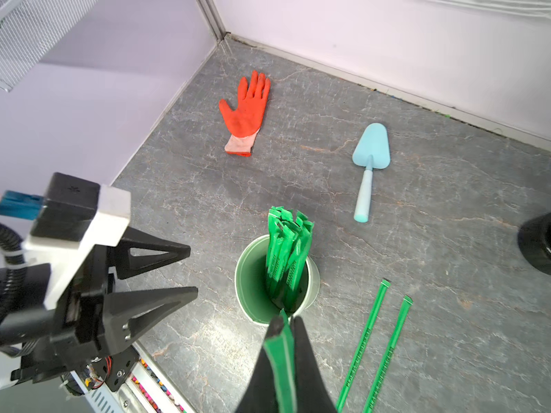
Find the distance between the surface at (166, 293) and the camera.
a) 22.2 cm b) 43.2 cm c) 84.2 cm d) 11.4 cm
a

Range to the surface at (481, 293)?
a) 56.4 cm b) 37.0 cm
b

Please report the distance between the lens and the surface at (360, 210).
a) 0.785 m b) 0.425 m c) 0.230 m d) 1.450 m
b

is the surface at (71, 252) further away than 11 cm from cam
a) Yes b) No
a

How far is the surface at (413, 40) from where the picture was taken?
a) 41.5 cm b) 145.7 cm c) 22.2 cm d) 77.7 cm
a

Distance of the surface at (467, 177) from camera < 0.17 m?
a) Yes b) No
b

